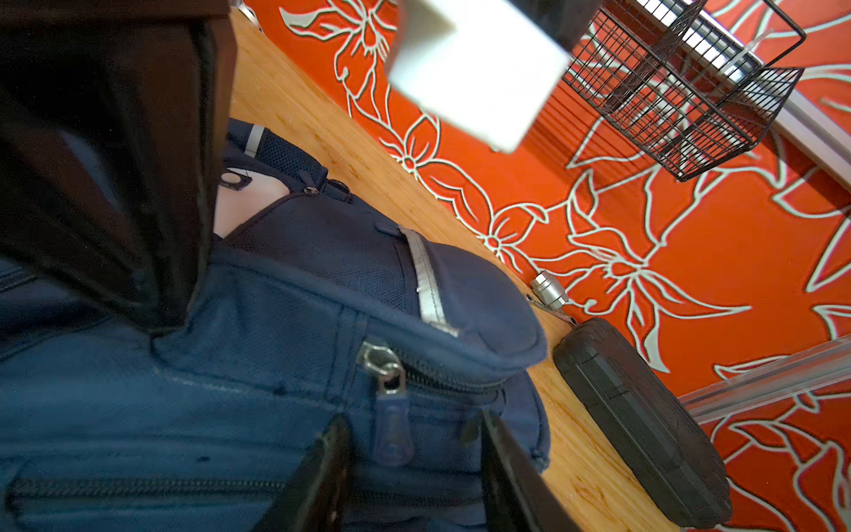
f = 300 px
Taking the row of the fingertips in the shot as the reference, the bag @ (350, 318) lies above it.
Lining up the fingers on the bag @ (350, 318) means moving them 2.0 cm to the left and 2.7 cm up.
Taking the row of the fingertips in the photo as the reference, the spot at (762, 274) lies above it.
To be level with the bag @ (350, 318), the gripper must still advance 1.7 cm.
